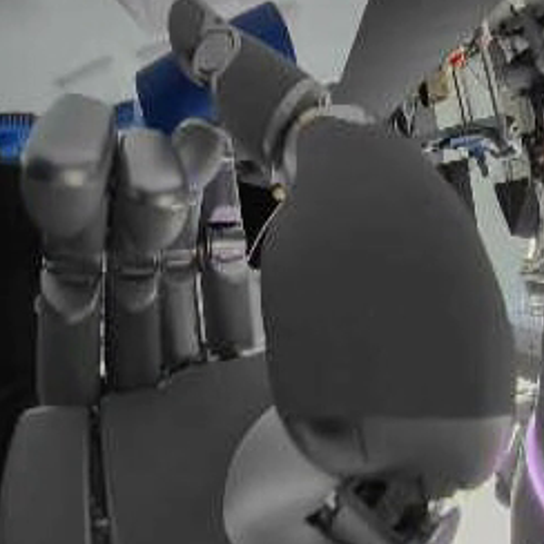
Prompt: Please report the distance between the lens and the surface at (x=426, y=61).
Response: About 28.8 cm.

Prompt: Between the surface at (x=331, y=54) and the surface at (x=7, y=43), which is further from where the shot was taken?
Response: The surface at (x=331, y=54).

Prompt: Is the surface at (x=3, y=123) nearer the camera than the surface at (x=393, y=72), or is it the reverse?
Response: The surface at (x=3, y=123).

